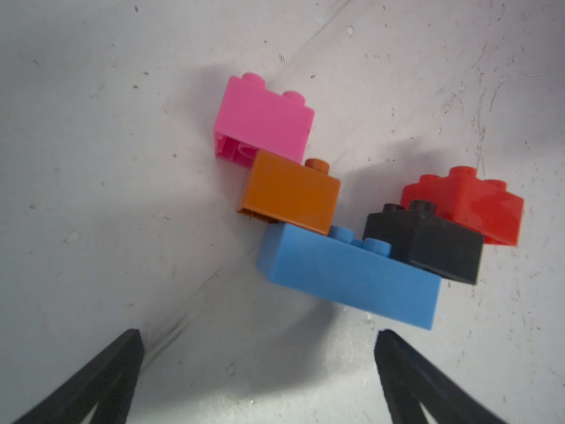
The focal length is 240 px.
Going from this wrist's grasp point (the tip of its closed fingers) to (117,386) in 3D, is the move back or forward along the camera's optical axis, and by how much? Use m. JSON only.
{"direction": "back", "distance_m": 0.020}

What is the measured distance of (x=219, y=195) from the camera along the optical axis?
0.105m

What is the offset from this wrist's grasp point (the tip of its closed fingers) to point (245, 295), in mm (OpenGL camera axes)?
(-9, 14, -10)

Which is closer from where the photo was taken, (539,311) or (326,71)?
(326,71)

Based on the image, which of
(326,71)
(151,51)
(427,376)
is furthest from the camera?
(326,71)

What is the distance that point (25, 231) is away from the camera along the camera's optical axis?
0.278ft

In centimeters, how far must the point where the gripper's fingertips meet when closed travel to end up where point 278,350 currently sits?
1.7

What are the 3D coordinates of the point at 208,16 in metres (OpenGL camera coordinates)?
(-0.034, 0.085, -0.107)

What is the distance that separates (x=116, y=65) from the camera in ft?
0.314

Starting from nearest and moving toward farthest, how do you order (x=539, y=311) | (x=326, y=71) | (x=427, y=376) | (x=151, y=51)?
(x=427, y=376) → (x=151, y=51) → (x=326, y=71) → (x=539, y=311)

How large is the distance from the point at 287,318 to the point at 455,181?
0.089 m

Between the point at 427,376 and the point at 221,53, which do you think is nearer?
the point at 427,376

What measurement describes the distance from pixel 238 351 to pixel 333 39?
5.82 inches

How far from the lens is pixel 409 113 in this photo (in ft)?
0.434

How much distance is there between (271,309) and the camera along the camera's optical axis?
10.9 cm

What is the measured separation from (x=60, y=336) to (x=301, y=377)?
3.97 inches

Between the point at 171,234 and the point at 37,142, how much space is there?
2.46 inches

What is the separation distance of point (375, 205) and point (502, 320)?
9.5 cm

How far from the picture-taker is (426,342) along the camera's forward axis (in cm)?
12.8

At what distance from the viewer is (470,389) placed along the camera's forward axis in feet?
0.438

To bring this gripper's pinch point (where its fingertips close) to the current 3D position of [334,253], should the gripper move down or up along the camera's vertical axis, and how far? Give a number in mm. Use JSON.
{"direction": "up", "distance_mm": 36}

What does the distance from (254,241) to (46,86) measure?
0.105 metres

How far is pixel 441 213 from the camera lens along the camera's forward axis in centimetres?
10.4

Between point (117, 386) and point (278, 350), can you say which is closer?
point (117, 386)

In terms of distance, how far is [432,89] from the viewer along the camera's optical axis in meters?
0.137

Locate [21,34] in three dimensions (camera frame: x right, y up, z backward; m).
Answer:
(-0.107, 0.068, -0.087)

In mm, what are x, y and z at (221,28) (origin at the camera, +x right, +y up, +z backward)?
(-29, 80, -108)
